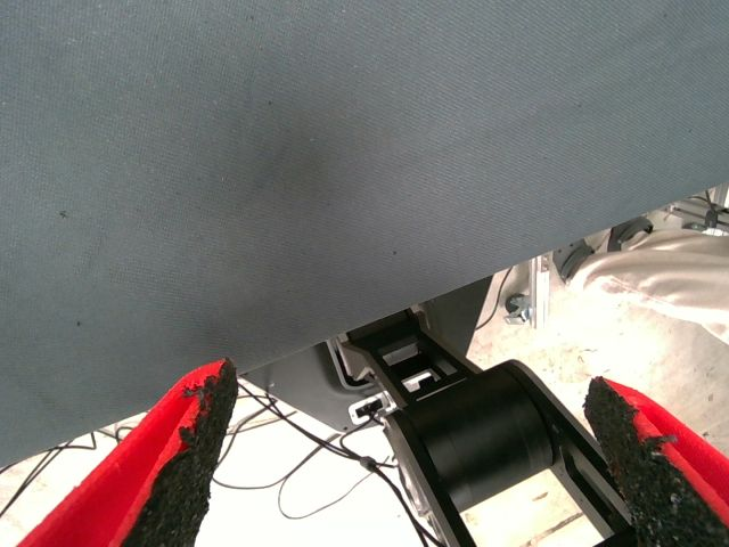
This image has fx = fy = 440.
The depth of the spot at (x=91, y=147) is 125 millimeters.
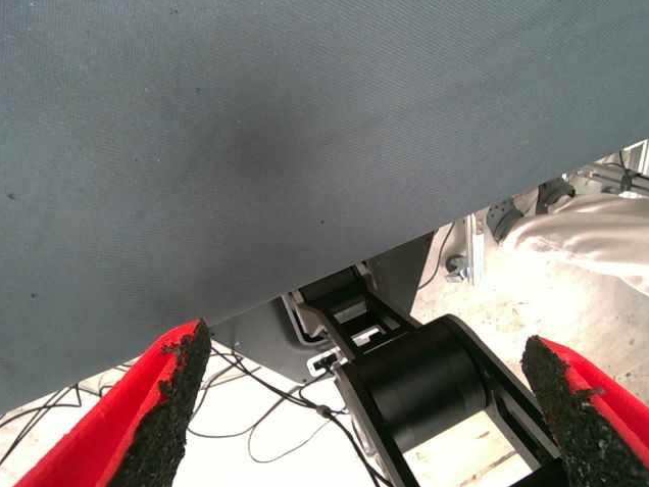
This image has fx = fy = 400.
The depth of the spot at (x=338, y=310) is 734 millimeters.
